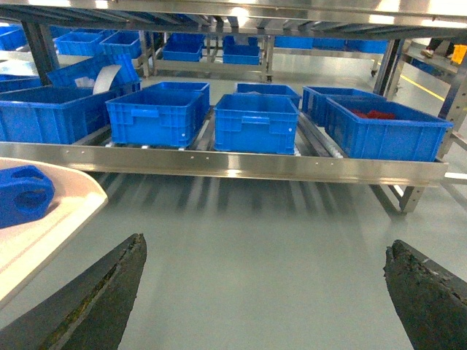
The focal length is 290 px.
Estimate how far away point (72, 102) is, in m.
1.07
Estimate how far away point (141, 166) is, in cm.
110.6
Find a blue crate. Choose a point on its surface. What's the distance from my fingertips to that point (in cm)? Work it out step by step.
Where the fingertips would meet: at (265, 245), depth ≈ 10.1 cm
Blue crate: at (253, 123), depth ≈ 108.2 cm
Ahead = object depth - fingertip depth = 108.2 - 10.1 = 98.1 cm
Right of the fingertips ≈ 4.4 cm
Down from the fingertips ≈ -23.1 cm
Distance = sqrt(ahead^2 + right^2 + down^2) = sqrt(98.1^2 + 4.4^2 + (-23.1)^2) = 100.9 cm
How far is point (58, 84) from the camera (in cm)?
150.2
